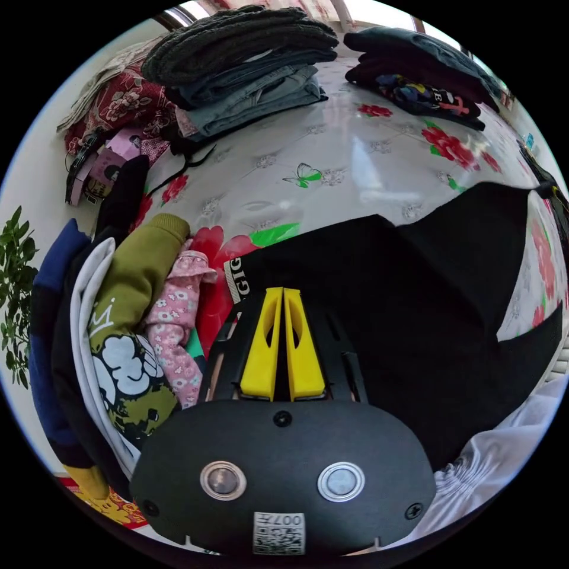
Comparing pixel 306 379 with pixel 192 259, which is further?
pixel 192 259

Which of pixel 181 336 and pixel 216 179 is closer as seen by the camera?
pixel 181 336

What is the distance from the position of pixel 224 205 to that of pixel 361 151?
224 millimetres

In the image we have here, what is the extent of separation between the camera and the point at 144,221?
286 millimetres

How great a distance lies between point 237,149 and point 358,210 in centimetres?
25.9

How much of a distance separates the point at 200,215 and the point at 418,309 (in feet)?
1.066

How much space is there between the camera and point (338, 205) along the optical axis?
0.179 metres

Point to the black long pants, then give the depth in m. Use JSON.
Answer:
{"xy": [415, 309], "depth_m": 0.150}

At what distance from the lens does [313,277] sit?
0.578 ft

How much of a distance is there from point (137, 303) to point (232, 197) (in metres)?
0.190

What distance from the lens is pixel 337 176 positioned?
185 millimetres

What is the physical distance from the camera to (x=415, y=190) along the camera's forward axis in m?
0.158

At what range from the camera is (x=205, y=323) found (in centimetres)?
19.7

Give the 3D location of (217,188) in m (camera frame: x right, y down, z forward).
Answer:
(-0.114, -0.165, 0.232)

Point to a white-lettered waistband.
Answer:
(239, 279)

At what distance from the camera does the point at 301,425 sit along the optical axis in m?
0.043

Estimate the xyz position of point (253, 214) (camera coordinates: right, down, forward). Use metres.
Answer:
(-0.043, -0.098, 0.204)

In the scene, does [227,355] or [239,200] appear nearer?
[227,355]

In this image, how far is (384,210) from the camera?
0.165 metres
